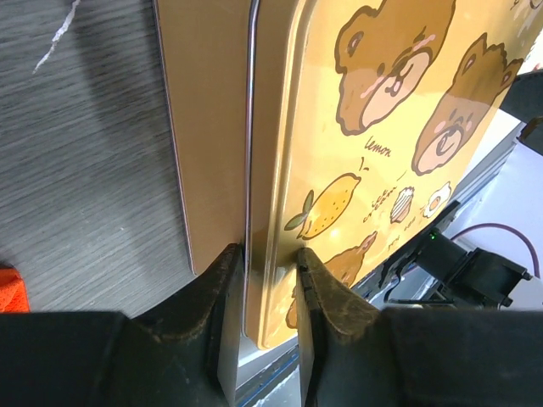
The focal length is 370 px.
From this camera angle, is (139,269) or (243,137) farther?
(139,269)

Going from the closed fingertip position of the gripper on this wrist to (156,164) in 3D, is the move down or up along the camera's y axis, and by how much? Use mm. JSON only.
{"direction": "up", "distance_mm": 35}

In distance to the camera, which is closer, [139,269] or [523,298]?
[139,269]

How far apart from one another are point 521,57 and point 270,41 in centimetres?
17.7

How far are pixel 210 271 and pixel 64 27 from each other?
3.11 inches

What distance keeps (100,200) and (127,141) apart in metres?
0.03

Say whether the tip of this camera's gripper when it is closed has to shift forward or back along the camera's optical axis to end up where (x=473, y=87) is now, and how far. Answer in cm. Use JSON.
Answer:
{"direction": "forward", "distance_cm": 2.3}

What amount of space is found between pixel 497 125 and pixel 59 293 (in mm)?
528

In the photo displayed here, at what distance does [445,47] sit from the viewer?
0.429ft

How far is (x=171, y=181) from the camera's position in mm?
160

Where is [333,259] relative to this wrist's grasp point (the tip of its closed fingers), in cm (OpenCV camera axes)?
(3.0, 0.7, 2.1)

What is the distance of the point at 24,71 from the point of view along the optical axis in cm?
9.9

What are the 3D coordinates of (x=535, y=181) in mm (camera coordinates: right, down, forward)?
(518, -44, 710)

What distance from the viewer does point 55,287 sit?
14.9cm

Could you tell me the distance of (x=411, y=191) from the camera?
7.66 inches

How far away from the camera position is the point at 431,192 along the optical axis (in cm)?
22.2

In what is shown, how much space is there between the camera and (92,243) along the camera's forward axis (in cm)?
14.9

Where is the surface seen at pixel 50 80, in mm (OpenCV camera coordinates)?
(-63, -35, 105)

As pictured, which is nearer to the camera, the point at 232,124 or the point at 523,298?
the point at 232,124

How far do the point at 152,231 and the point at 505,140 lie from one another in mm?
633

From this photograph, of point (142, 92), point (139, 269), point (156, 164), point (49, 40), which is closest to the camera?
point (49, 40)

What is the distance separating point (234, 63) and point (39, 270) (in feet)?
0.36

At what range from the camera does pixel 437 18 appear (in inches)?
4.56

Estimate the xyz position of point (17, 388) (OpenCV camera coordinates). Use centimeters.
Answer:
(-2.1, 1.6, 3.0)

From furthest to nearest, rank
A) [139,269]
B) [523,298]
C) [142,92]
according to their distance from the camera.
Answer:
[523,298], [139,269], [142,92]

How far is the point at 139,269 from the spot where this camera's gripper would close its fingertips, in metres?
0.07

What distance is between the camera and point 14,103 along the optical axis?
0.335 feet
